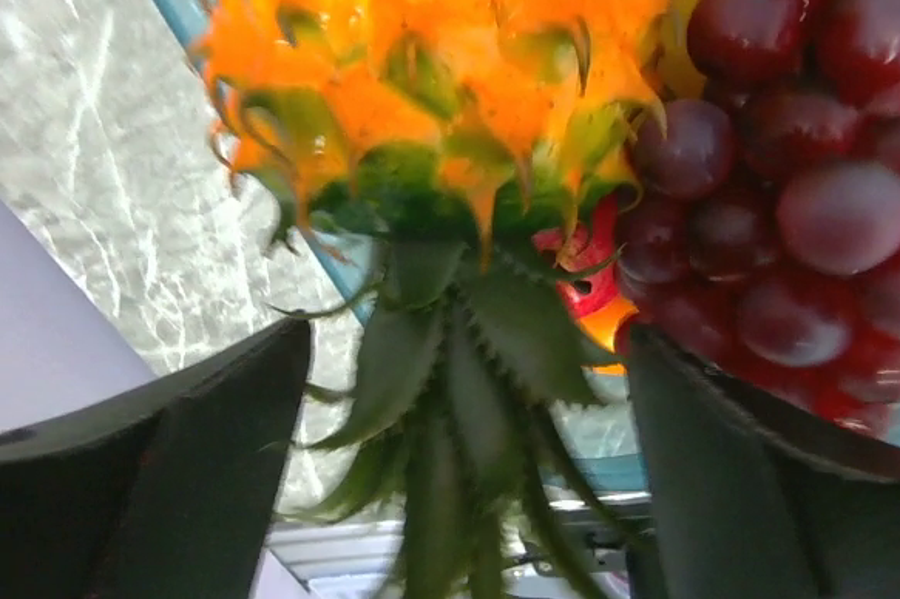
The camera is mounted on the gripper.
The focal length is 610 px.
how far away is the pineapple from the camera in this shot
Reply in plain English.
Approximately 9.3 centimeters.
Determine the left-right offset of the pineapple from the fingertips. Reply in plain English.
0.5 centimeters left, approximately.
